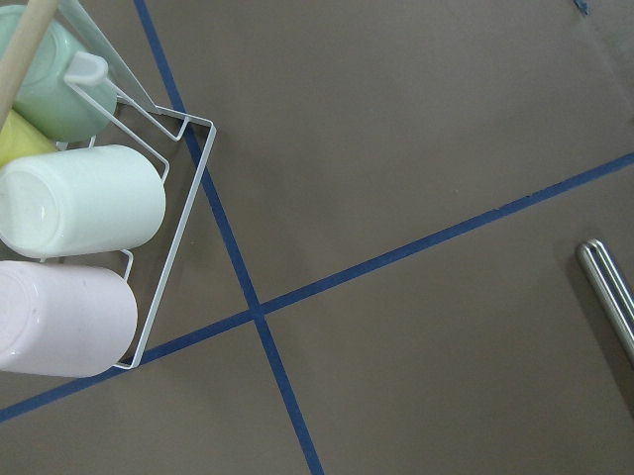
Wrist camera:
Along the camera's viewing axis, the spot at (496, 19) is 451 mm out.
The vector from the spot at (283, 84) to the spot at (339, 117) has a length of 62 mm.
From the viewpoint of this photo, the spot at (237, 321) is 403 mm away.
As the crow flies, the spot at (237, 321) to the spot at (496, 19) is 382 mm.
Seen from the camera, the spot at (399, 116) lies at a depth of 434 mm.
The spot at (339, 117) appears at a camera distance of 434 mm.
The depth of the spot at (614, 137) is 430 mm.
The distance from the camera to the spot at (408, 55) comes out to 445 mm.
